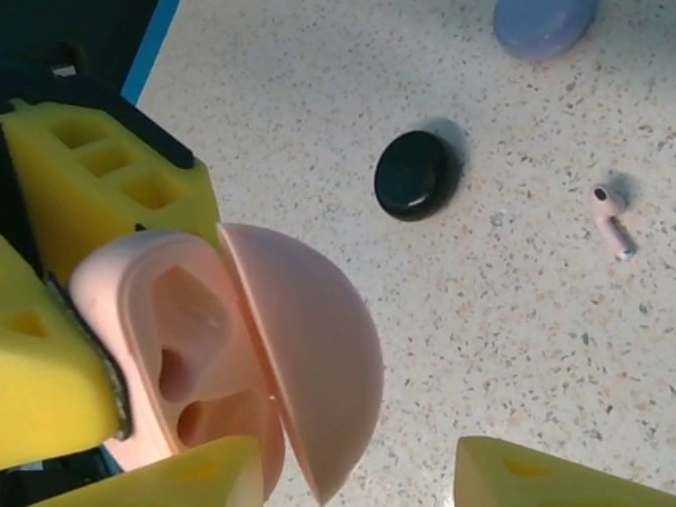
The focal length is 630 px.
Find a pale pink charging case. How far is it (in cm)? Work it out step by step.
Position in the image: (247, 338)
Opposite edges: (95, 332), (382, 380)
Size in pixels = √((382 − 95)² + (380 − 332)²) = 291 px
Actual size ≈ 4.3 cm
Depth = focal length × actual size ÷ size in pixels = 630 × 4.3 ÷ 291 = 9.3 cm
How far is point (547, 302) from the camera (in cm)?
27.8
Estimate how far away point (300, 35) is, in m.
0.460
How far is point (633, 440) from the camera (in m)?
0.239
